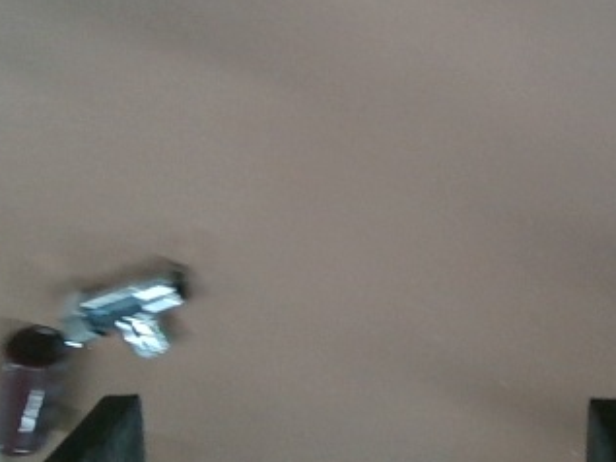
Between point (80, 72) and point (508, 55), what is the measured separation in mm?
185

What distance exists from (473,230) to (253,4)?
14.0 centimetres

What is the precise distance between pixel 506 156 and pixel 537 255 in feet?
0.172

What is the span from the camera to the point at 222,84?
330mm

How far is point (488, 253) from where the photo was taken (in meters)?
0.348

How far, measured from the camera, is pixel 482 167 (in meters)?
0.328

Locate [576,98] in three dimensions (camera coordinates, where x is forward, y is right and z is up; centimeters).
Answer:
(30.6, 11.4, 5.6)

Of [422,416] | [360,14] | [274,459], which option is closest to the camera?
[360,14]

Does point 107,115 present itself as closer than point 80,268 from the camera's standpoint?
Yes

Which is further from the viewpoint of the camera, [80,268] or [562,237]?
[80,268]

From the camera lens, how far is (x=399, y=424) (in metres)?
0.403

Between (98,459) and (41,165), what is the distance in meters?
0.251

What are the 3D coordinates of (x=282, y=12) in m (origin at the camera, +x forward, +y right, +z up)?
(0.311, -0.010, 0.091)

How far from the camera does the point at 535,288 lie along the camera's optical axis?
0.353 metres

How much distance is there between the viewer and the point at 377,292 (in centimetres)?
36.7

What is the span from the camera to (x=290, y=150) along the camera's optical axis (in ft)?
1.115

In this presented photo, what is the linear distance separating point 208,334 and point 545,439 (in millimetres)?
182

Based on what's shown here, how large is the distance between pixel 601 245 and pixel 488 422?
116 mm

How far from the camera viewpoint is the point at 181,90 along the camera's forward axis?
0.335 meters

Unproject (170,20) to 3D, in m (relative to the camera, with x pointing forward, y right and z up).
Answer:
(0.321, -0.058, 0.089)

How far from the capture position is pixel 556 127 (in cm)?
31.4

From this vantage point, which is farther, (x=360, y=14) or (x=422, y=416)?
(x=422, y=416)

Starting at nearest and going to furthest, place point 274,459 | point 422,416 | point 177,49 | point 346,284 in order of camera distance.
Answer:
point 177,49, point 346,284, point 422,416, point 274,459
